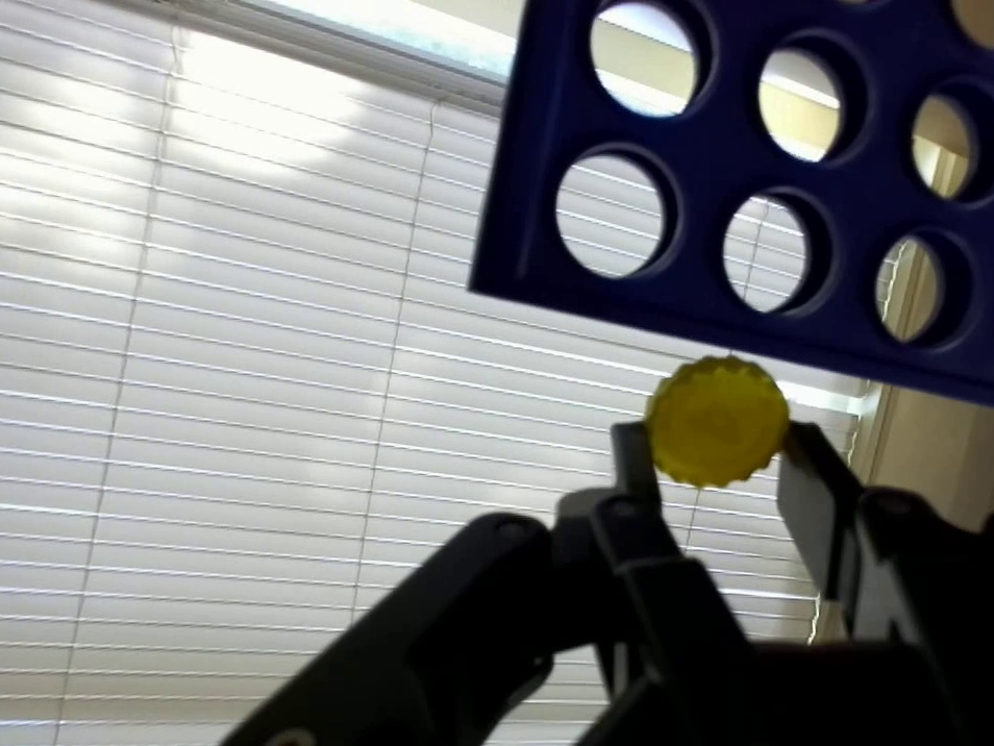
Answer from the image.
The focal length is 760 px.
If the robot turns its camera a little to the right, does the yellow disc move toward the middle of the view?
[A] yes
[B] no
[A]
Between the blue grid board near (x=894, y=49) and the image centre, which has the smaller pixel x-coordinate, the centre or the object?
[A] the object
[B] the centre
[B]
